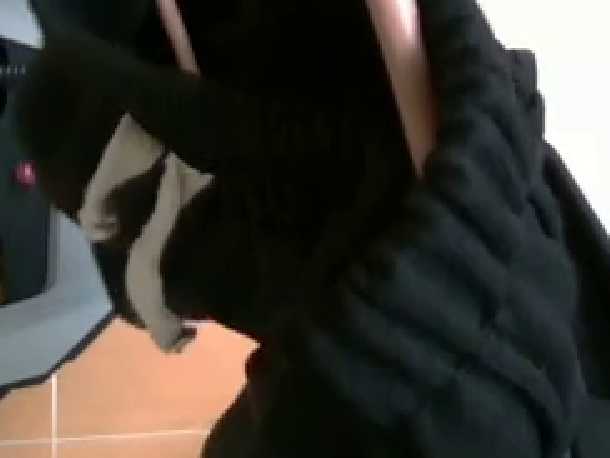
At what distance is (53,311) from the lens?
81.9 centimetres

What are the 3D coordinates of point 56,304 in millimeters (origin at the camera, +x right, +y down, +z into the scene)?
(-241, 72, 820)

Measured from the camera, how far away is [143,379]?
40.72 inches

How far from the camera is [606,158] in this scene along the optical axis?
1.207 metres

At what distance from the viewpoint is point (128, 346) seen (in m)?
1.034

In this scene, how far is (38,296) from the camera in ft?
2.675

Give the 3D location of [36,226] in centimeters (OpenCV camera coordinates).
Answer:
(-26.0, -0.4, 81.5)

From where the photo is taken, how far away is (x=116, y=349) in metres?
1.025

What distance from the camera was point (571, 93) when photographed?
120.3cm

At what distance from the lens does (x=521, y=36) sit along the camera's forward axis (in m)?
1.197

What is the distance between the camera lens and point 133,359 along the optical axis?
103.1 centimetres
